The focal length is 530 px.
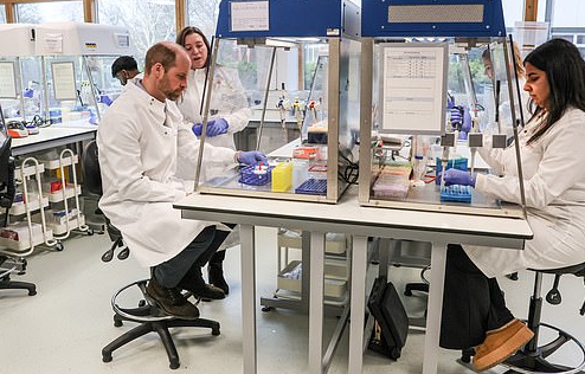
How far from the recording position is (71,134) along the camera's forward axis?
11.8 ft

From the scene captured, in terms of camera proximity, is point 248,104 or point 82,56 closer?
point 248,104

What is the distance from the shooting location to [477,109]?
90.3 inches

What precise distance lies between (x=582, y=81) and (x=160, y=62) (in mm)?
1577

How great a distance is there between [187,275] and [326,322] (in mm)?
708

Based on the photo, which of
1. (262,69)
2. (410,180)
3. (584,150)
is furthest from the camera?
(262,69)

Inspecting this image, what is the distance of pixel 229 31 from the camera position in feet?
5.94

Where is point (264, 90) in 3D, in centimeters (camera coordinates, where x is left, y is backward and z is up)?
(15, -282, 52)

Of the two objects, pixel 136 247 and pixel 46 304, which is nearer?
pixel 136 247

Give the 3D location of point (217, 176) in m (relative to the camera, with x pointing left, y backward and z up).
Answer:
(0.31, -2.16, 0.04)

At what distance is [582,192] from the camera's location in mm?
1807

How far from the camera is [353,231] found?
1705 millimetres

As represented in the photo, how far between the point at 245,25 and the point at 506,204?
1067 millimetres

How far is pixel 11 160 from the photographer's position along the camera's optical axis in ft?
9.07

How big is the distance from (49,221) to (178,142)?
5.40 feet

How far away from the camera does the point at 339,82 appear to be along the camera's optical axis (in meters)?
1.80

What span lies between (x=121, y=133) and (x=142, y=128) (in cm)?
12

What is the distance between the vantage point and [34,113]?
4203 millimetres

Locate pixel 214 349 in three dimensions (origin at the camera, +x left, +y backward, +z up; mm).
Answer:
(339, -2341, -711)

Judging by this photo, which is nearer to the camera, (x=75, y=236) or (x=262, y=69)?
(x=262, y=69)

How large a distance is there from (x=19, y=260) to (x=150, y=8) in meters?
3.47

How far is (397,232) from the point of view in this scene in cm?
165

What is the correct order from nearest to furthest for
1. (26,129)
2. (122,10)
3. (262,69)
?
1. (262,69)
2. (26,129)
3. (122,10)
